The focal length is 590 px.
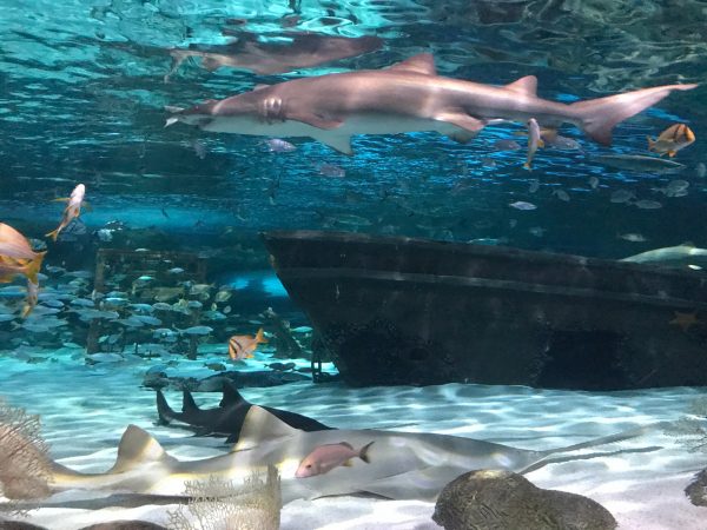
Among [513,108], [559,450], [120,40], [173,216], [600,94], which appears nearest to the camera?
[559,450]

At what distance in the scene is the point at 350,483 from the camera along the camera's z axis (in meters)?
3.85

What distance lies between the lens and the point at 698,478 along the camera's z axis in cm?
371

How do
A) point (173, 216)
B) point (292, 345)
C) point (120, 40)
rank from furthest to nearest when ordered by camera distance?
point (173, 216) → point (292, 345) → point (120, 40)

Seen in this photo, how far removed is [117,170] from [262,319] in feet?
35.5

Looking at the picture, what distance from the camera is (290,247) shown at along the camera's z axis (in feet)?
31.7

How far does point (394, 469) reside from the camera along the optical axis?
3.98m

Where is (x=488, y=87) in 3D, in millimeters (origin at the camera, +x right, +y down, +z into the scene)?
(1335, -1755, 5828)

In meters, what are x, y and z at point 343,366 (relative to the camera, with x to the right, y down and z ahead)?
(-0.17, 1.73, 10.01)

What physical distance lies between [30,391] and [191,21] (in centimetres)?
851

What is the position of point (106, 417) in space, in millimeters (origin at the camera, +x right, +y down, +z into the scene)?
(-3612, 2233, 8617)

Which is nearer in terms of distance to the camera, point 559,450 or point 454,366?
point 559,450

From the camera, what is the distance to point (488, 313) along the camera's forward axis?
31.1 ft

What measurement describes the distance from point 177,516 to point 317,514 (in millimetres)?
964

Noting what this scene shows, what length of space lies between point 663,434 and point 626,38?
34.1ft

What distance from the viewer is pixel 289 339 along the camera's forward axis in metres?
21.3

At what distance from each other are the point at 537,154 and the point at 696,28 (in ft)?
34.4

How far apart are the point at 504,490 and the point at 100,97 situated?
1762 cm

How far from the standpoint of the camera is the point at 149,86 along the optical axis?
655 inches

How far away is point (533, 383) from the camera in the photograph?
30.8ft

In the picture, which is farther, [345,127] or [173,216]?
[173,216]

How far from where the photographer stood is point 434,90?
5762 millimetres

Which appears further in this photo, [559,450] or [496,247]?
[496,247]
